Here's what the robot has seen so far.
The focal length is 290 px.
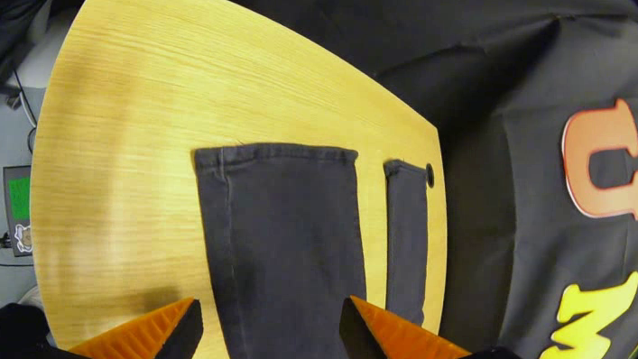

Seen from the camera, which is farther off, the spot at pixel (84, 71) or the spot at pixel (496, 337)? Looks like the spot at pixel (496, 337).
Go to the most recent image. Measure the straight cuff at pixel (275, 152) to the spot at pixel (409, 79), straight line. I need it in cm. Roughly 70 cm.
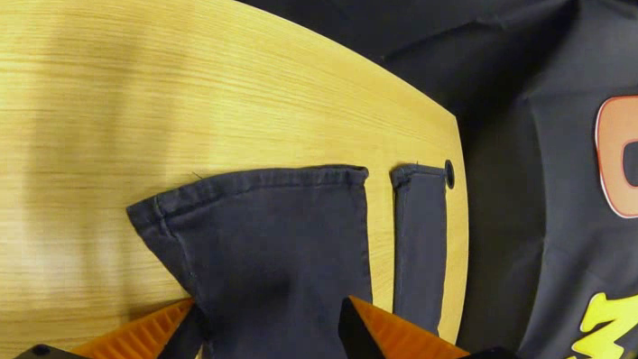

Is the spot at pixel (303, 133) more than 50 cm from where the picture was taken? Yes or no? No
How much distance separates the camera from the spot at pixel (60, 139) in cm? Somewhere near 9 cm.
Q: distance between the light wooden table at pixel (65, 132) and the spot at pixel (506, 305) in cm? Just about 79 cm.
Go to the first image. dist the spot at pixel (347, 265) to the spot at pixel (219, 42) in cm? 27 cm or so.
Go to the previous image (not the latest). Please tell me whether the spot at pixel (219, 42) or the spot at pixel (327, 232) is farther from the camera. The spot at pixel (327, 232) sits farther back.
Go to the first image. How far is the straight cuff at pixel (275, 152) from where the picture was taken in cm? Roughly 23 cm.
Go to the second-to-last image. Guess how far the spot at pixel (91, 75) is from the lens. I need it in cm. I'd estimate 12 cm.
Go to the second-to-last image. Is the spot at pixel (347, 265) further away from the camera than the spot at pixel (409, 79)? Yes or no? No
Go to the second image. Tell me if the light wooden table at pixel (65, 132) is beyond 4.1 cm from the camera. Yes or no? Yes
